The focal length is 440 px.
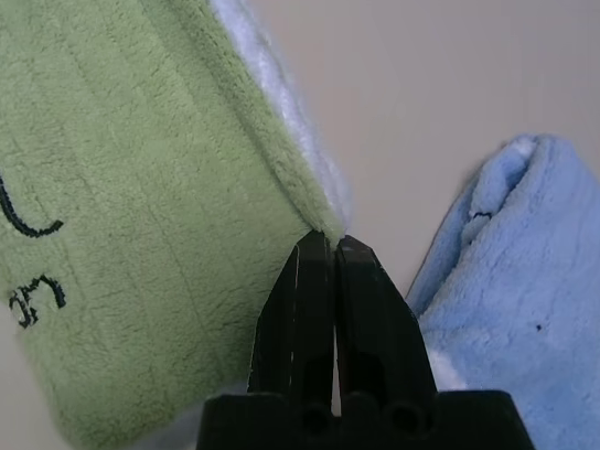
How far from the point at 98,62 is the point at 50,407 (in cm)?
10.5

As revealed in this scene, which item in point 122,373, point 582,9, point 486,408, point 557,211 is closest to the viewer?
point 486,408

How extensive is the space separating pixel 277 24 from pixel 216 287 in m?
0.125

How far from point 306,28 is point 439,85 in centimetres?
8.4

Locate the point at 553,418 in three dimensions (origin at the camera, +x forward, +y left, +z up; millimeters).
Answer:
(155, -87, -67)

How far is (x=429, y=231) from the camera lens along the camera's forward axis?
0.215 meters

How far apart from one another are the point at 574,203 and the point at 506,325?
0.264 ft

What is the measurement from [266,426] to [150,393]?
76mm

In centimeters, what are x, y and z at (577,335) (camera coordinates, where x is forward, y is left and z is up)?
(17.2, -10.7, -4.3)

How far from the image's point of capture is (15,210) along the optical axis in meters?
0.118

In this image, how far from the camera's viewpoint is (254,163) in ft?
0.472

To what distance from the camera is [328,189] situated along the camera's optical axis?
0.144m

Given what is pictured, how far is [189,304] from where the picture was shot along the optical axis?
5.15 inches

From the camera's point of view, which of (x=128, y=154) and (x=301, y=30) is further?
(x=301, y=30)

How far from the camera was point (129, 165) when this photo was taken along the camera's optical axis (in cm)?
13.1

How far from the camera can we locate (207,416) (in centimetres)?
6.3

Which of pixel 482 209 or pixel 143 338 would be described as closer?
pixel 143 338

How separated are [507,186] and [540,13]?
18.2cm

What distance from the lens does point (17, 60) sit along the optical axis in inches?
4.89

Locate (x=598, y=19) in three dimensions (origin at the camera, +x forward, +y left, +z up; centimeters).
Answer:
(34.6, -23.6, 16.3)

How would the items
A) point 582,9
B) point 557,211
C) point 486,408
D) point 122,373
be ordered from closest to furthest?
point 486,408 → point 122,373 → point 557,211 → point 582,9

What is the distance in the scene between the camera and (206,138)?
140mm

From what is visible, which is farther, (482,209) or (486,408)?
(482,209)
